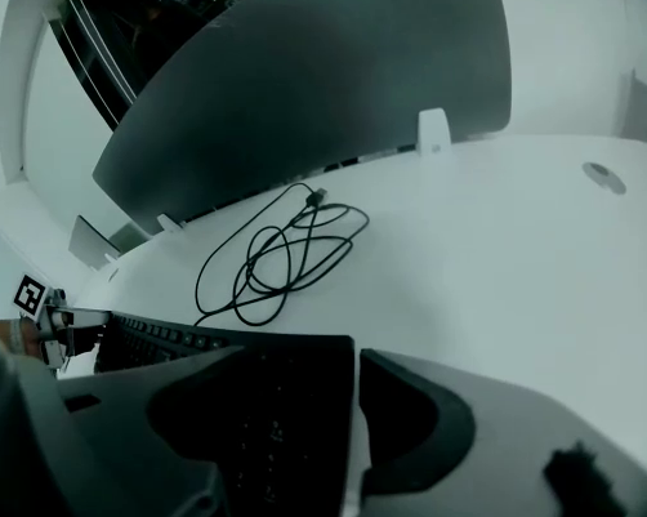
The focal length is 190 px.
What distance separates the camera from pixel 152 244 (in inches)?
17.25

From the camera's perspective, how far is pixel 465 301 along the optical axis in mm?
116

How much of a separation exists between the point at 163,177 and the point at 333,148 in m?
0.32

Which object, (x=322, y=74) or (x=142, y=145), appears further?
(x=142, y=145)

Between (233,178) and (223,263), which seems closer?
(223,263)

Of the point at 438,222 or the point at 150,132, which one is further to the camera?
the point at 150,132

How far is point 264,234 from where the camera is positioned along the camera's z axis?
0.24m

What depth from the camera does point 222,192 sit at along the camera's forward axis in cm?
31.6

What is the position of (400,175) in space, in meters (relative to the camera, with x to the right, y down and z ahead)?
(0.095, -0.100, 0.219)

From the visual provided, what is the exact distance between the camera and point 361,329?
13.1 cm

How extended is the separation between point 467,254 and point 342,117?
20.8cm

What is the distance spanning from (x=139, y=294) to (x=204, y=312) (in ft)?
0.83

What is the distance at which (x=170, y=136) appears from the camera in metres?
0.22

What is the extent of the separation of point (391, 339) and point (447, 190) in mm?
161

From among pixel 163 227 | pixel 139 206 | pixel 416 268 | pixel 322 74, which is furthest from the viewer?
pixel 163 227

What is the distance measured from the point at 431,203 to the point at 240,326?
0.22 m

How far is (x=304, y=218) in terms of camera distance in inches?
8.85

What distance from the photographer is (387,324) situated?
127mm

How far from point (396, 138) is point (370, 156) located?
4.4cm

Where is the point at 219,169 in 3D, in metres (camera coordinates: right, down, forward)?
(-0.171, -0.147, 0.277)

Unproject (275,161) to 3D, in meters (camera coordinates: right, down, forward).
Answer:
(-0.072, -0.146, 0.266)

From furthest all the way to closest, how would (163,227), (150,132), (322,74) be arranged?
(163,227) > (150,132) > (322,74)

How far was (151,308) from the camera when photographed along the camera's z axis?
24.4cm
